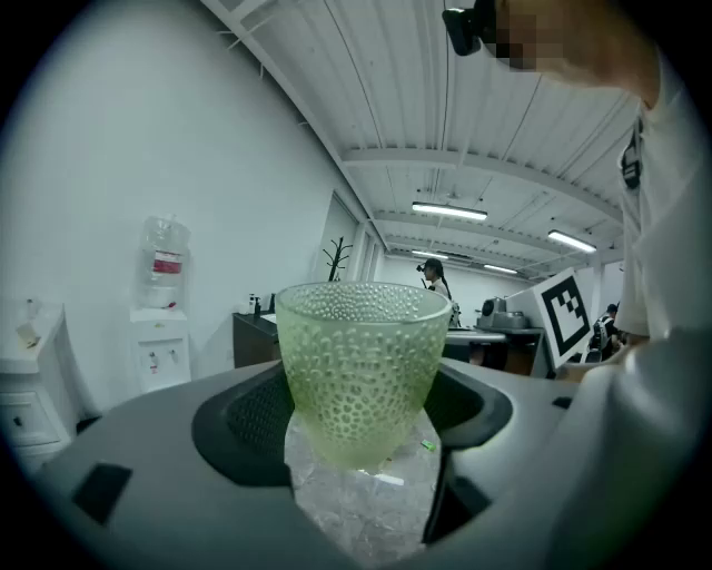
Depth reading at the cup at x=358, y=367 (centimeters)? Leave out the unit.
Answer:
5
Depth reading at the surface at x=367, y=210 (centimeters)? Leave out the unit.
Answer:
322
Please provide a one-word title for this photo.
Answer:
Workspace
With the surface at x=225, y=263 as zero, what's the depth of the surface at x=294, y=235 (centimeters)? Leave out the unit.
Answer:
64
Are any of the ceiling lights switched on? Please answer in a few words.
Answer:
Yes, they are lit.
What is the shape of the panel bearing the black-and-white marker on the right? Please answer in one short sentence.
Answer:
The panel is roughly square and flat.
Is the surface at x=347, y=141 more in the foreground than the surface at x=230, y=156?
Answer:
no
